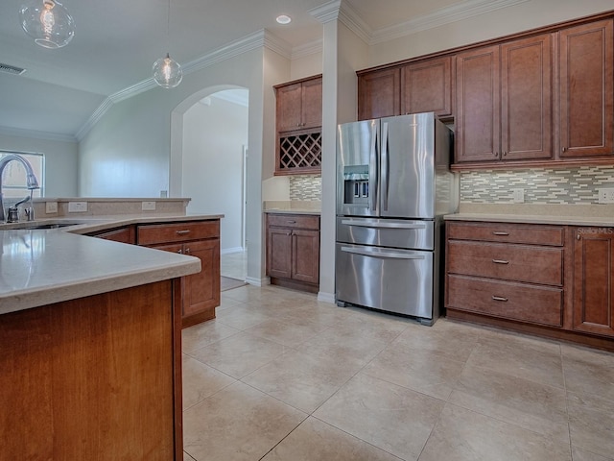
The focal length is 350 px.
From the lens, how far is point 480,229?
2770 millimetres

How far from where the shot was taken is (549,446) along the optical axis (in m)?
1.45

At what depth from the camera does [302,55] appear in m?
4.39

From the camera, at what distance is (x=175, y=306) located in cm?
92

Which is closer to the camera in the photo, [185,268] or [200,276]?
[185,268]

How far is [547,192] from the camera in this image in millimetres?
2969

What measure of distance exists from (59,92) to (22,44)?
1997 millimetres

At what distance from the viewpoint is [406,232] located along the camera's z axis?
9.65ft

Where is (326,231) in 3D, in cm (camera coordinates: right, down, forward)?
(20, 1, 356)

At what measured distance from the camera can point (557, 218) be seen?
2.56 m

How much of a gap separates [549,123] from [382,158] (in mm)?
1282

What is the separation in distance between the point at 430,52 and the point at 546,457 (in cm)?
357

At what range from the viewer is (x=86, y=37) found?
4234 mm

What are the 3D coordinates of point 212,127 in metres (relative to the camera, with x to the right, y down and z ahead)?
(-1.71, -1.87, 6.31)

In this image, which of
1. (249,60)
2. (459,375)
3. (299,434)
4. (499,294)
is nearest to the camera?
(299,434)

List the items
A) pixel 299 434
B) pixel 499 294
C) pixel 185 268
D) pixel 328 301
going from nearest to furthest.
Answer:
pixel 185 268 < pixel 299 434 < pixel 499 294 < pixel 328 301

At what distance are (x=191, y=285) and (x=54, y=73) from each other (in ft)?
16.8

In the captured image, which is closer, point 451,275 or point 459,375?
point 459,375

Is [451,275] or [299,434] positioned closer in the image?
[299,434]

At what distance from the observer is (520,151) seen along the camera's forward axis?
2822 mm

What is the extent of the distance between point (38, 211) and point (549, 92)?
3.87 m

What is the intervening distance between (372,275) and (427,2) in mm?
2667

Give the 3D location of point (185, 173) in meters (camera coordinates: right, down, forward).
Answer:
(-2.05, -0.96, 5.88)
